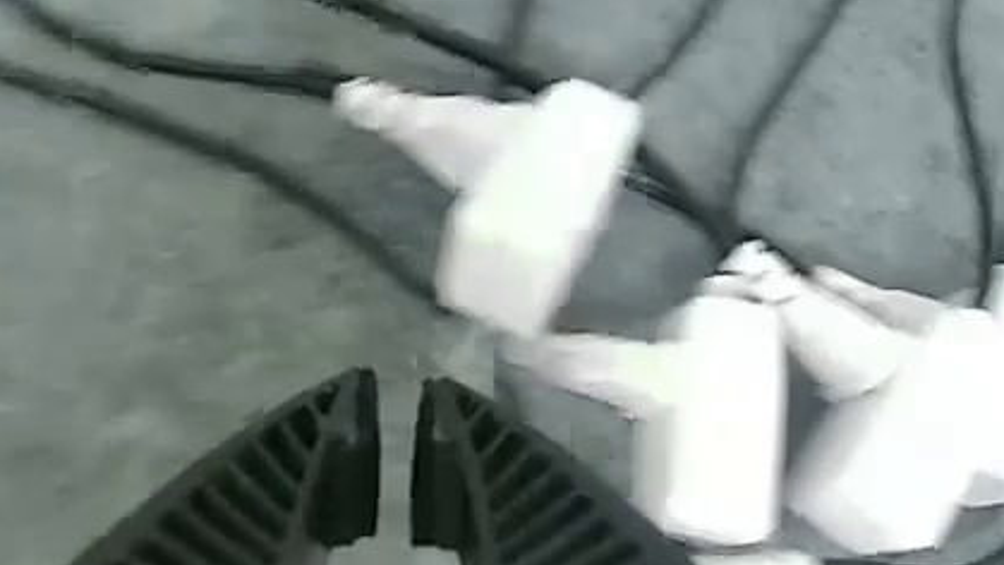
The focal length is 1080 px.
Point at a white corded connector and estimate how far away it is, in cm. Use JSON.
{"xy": [703, 391], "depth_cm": 21.4}
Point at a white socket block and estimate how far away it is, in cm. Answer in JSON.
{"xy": [521, 231], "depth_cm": 19.6}
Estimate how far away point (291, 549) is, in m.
0.099
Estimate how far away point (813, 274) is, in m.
0.260
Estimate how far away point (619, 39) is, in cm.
26.9
